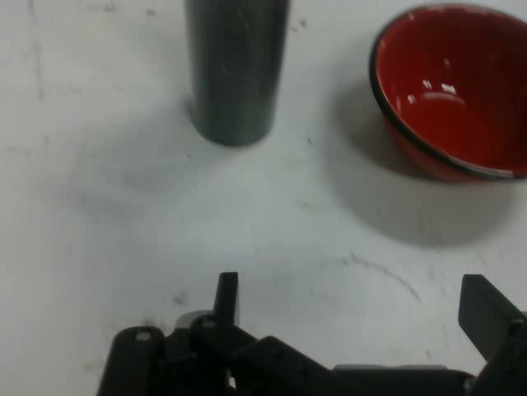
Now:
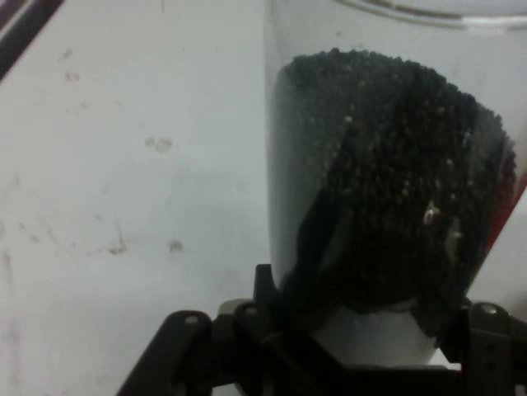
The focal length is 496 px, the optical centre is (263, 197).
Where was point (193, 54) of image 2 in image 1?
out of view
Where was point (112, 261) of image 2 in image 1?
[105, 16]
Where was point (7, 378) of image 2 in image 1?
[34, 72]
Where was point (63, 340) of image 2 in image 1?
[71, 57]
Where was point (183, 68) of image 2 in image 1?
out of view
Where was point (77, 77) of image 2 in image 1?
out of view
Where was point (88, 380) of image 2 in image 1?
[86, 81]
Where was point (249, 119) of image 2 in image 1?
out of view
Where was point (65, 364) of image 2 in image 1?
[72, 70]
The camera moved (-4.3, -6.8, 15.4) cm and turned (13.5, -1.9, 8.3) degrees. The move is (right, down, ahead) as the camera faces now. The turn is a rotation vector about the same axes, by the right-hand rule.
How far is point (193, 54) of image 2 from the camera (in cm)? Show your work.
In image 1: out of view, so can't triangulate
Depth ≈ 44.0 cm
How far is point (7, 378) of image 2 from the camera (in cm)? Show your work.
In image 1: (34, 72)
Lens distortion: small
Without the rotation = (34, 72) rotated by (-13.5, 1.9, -8.3) degrees = (52, 224)
Parallax in y = 224 - 378 = -154 px
Pixels from centre = 224 - 197 = 27 px
Depth = (focal length × move down - pixels from centre × move ahead) / parallax = (496 × (-6.8) - 27 × 15.4) / (-154) = (-3372.8 - 415.8) / (-154) = -3788.6 / (-154) = 24.6 cm
